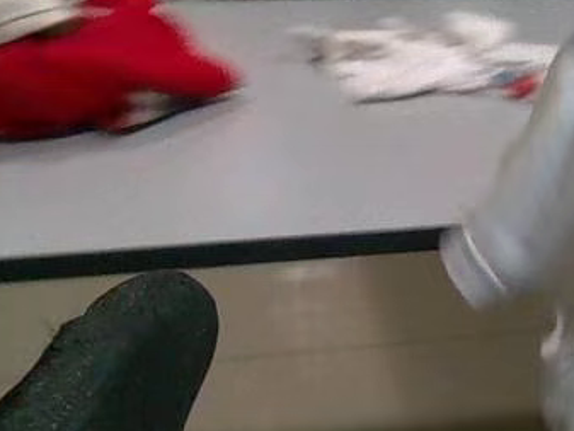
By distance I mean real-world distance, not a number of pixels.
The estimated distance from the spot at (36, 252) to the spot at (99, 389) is 0.379 m.
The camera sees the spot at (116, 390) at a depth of 0.072 m.
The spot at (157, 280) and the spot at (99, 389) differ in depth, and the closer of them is the spot at (99, 389).
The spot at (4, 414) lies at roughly 0.069 m from the camera.
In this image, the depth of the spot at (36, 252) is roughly 0.427 m.
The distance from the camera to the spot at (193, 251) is 0.416 m.
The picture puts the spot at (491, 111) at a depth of 0.559 m.
